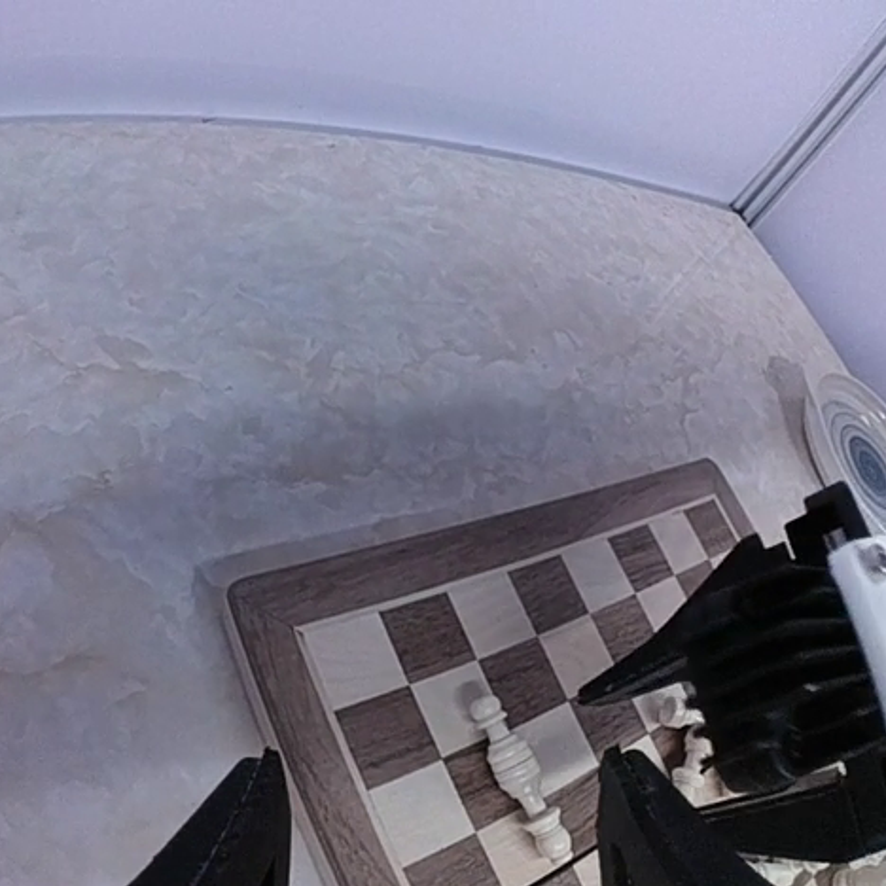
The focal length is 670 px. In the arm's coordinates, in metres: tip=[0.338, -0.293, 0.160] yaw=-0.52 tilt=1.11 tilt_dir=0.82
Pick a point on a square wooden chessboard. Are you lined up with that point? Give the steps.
Square wooden chessboard: at (370, 644)
Going straight down, the gripper lands at: (267, 826)
Error right in the picture ≈ 0.029 m
Error up in the picture ≈ 0.066 m
Picture right, in the arm's axes = (cos(yaw), sin(yaw)) = (cos(-0.52), sin(-0.52)) = (0.868, -0.497)
Picture up, in the arm's axes = (-sin(yaw), cos(yaw)) = (0.497, 0.868)
Move = error right × picture right + error up × picture up = 0.029 × (0.868, -0.497) + 0.066 × (0.497, 0.868) = (0.058, 0.043) m
Goal = tip + move = (0.338, -0.293) + (0.058, 0.043) = (0.396, -0.250) m
Distance to move = √(0.058² + 0.043²) = 0.072 m
Lined up (within 0.02 m)? 0.072 ≥ 0.02, so no
